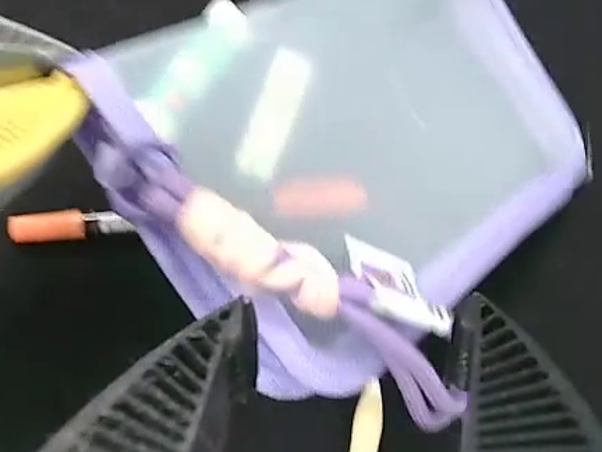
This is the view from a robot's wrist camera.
the spot at pixel (488, 373) depth: 10.4 centimeters
camera depth of the spot at pixel (137, 399): 9.9 centimeters
less depth (the spot at pixel (548, 434) vs the spot at pixel (120, 356)): the spot at pixel (548, 434)
camera depth of the spot at pixel (158, 46): 22.9 centimeters
closer: the spot at pixel (43, 444) or the spot at pixel (560, 289): the spot at pixel (43, 444)
